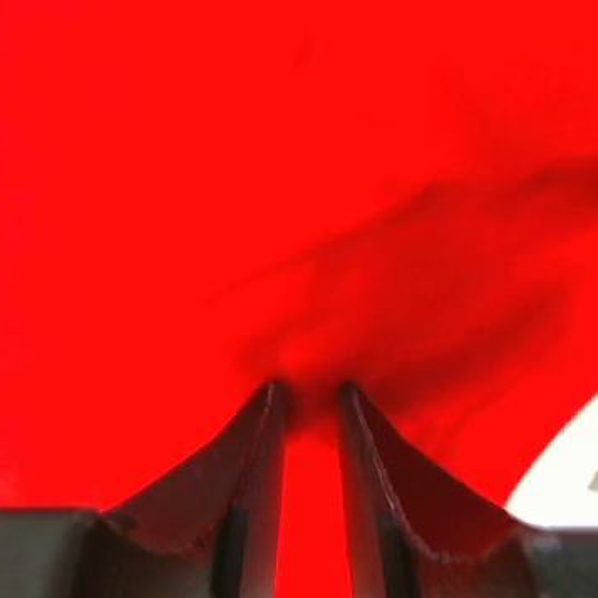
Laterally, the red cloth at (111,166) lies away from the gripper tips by 3.4 centimetres to the left.
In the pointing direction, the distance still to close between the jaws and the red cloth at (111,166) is 1.2 centimetres.
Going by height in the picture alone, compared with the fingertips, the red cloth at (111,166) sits higher.
